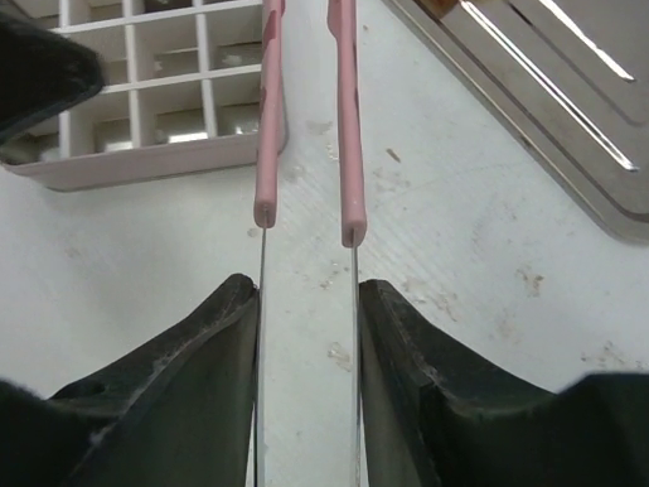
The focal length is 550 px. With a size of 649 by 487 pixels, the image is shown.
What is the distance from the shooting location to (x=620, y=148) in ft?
1.21

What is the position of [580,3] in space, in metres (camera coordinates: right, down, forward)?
(0.184, -0.172, 0.385)

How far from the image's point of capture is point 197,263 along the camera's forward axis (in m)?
0.37

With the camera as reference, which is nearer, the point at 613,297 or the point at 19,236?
the point at 613,297

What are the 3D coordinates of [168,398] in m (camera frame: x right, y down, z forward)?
(-0.020, 0.019, 0.069)

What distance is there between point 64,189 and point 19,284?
0.07 metres

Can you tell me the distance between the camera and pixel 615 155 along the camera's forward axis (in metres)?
0.37

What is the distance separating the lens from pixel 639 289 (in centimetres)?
35.5

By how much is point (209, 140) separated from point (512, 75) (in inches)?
8.46

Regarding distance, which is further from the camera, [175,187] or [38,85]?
[175,187]

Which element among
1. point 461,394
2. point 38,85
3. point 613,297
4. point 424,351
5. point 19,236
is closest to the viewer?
point 461,394

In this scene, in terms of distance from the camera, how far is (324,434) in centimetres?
35.3

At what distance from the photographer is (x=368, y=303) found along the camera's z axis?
0.12 m

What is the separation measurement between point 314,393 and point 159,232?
5.93 inches

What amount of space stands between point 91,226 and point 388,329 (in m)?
0.33

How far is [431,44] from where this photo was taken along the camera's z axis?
0.39 metres

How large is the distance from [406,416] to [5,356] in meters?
0.38

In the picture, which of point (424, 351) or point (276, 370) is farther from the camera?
point (276, 370)

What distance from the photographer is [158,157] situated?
34.1cm

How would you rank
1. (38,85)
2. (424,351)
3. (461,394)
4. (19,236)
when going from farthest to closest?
(19,236)
(38,85)
(424,351)
(461,394)

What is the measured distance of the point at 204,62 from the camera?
0.34 meters

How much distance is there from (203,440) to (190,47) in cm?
35.6

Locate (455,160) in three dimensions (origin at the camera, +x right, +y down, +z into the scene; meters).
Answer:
(0.090, -0.057, 0.374)
